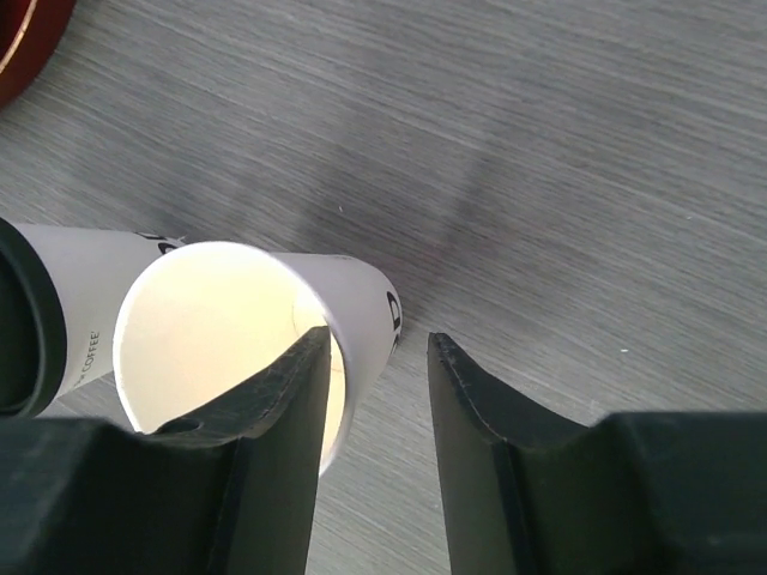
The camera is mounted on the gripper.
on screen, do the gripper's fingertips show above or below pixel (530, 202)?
below
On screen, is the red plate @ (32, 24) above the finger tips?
yes
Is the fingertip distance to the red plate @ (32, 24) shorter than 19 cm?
no
